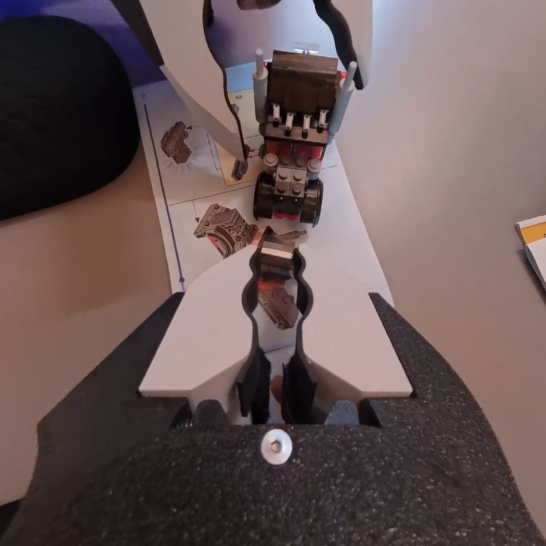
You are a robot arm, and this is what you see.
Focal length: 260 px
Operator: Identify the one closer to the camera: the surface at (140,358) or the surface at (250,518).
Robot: the surface at (250,518)
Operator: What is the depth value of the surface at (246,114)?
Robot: 18.0 cm
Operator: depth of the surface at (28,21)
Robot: 17.0 cm
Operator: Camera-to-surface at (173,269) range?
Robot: 16.4 cm
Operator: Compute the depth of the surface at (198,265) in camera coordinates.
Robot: 16.5 cm
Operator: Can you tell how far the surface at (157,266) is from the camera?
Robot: 16.5 cm
